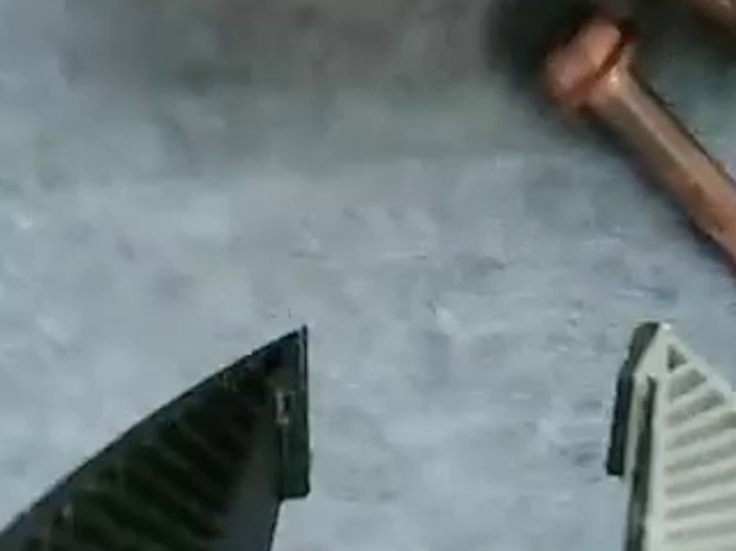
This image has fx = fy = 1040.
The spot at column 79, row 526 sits 97mm from the camera.
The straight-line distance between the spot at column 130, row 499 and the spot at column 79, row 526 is 6mm.
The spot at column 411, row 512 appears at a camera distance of 197mm.
